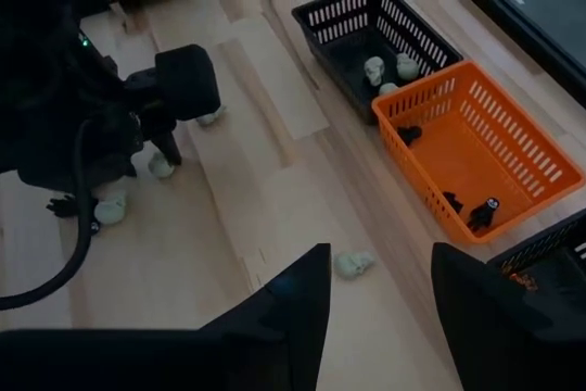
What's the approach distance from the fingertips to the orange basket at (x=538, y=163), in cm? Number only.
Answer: 20.5
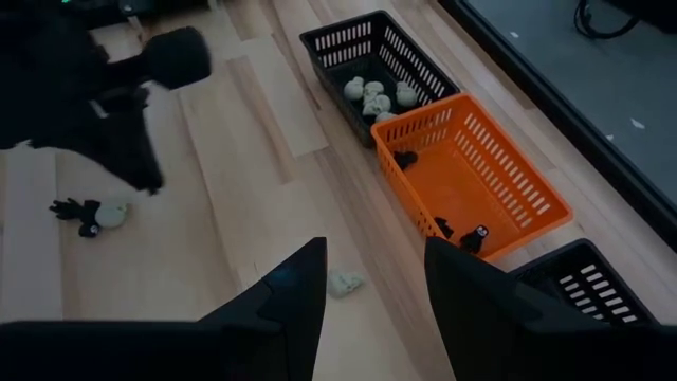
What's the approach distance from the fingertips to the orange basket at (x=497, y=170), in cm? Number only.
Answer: 22.7
